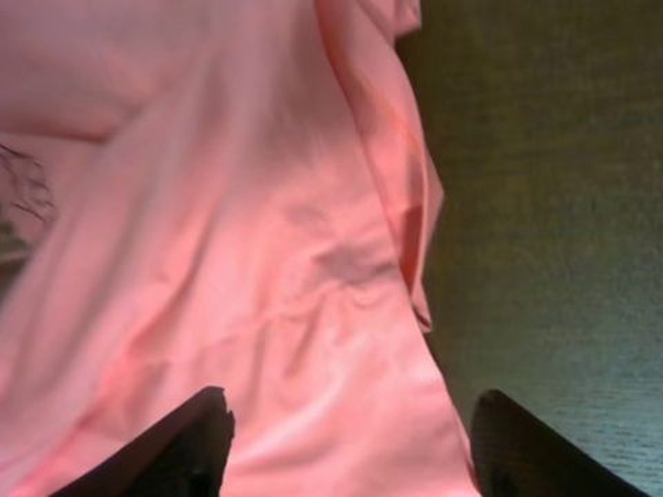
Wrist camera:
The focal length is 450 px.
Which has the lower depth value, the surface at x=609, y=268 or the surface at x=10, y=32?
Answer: The surface at x=609, y=268.
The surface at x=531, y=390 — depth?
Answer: 0.182m.
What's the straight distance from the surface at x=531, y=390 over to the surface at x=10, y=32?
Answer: 0.311m.
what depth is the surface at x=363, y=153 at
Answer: 0.191m.
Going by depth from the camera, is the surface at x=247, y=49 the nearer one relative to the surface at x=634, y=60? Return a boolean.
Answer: False
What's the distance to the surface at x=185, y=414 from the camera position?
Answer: 0.078m.
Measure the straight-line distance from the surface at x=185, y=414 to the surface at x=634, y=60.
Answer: 0.184m.
